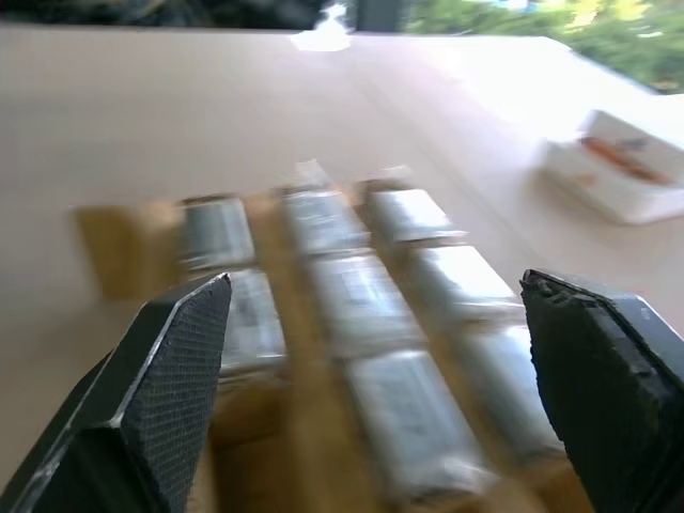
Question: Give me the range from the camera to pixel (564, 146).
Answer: 0.315 meters.

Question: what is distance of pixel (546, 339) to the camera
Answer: 0.089 meters.

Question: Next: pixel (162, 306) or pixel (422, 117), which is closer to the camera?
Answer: Pixel (162, 306).

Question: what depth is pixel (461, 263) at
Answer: 0.170 meters.

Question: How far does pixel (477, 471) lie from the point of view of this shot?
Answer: 0.108 meters.

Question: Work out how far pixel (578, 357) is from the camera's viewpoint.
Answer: 0.076 meters.

